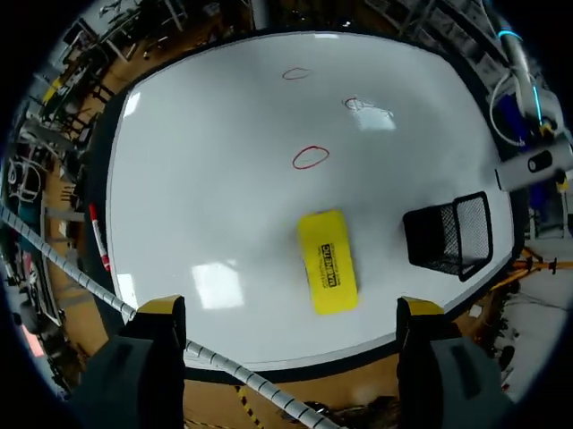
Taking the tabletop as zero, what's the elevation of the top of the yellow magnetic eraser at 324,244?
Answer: It reaches 1.0 inches.
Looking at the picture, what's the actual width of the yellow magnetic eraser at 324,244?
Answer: roughly 1.9 inches
